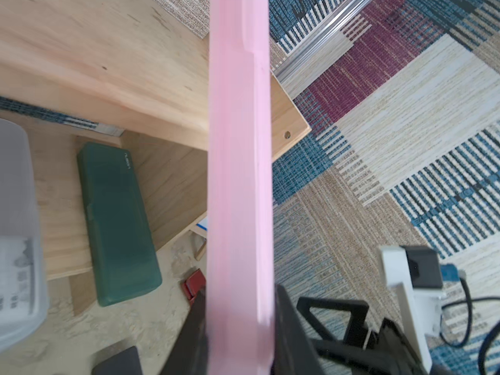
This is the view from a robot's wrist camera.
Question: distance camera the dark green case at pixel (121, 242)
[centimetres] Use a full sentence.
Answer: In camera coordinates, the dark green case at pixel (121, 242) has a depth of 30.5 cm.

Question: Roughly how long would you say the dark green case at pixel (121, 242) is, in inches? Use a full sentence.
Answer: Based on the photo, the length of the dark green case at pixel (121, 242) is estimated at 7.7 in.

